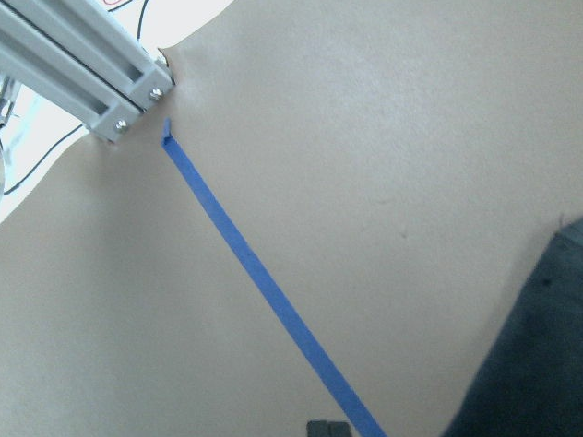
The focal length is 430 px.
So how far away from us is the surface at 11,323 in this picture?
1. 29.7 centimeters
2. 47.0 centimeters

1

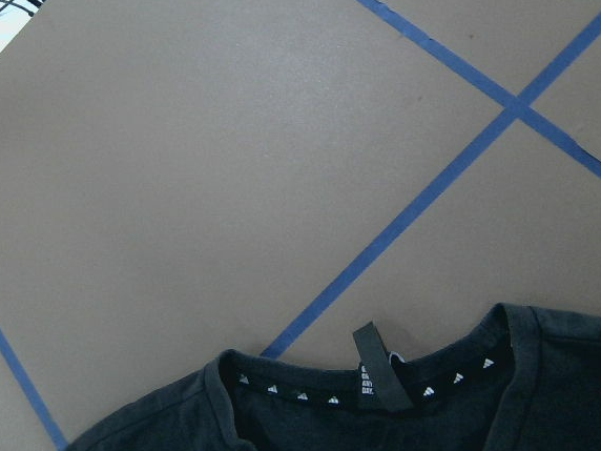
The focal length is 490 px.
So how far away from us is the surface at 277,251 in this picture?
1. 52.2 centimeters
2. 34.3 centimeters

2

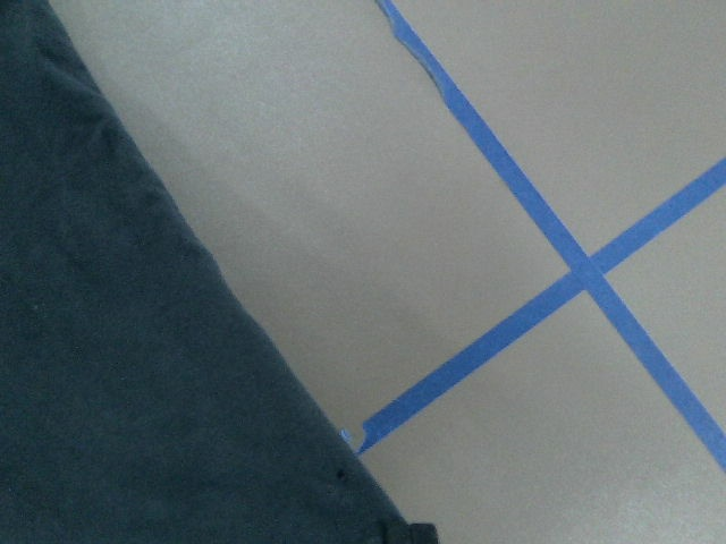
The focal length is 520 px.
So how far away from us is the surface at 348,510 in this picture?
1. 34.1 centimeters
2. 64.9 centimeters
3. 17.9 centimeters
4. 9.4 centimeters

3

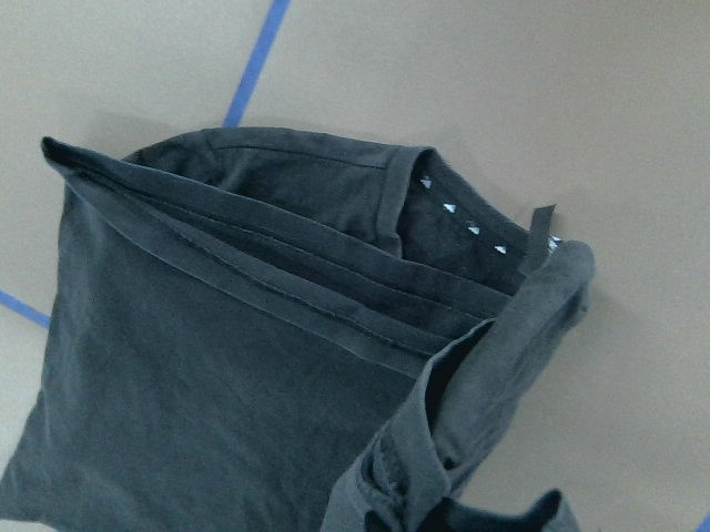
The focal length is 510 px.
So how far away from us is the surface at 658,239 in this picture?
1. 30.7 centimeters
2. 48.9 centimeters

1

